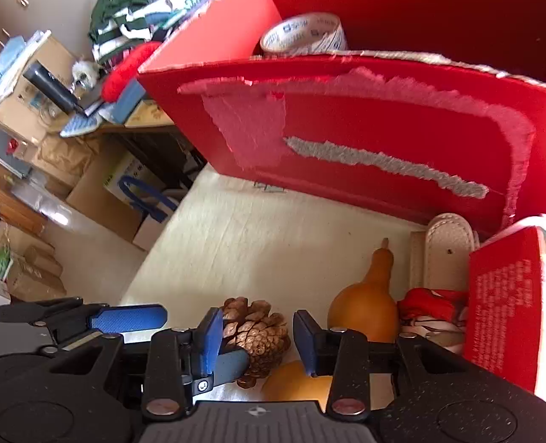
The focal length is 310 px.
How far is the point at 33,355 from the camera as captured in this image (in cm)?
10.5

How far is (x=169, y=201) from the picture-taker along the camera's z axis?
833 millimetres

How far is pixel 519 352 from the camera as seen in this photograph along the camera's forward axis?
8.6 cm

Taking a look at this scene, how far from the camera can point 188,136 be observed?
0.821 feet

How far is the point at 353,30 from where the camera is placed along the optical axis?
0.278 metres

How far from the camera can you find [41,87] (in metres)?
0.634

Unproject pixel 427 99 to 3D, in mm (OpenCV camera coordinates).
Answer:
(62, -49, 109)

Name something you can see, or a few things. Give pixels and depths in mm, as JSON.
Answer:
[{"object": "red box", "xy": [365, 132], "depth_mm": 147}]

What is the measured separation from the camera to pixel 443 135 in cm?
12.1

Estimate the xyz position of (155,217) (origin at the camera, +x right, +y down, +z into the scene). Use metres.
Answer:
(-0.373, -0.016, 0.958)

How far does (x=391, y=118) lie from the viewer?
0.129 m

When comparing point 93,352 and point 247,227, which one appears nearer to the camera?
point 93,352

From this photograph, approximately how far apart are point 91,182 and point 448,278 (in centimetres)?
124.8

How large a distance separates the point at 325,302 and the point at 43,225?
2590mm

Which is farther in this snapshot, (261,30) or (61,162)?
(61,162)

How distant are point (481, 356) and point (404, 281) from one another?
8.5cm

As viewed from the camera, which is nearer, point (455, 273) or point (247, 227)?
point (455, 273)

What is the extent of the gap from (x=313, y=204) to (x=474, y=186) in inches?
4.95
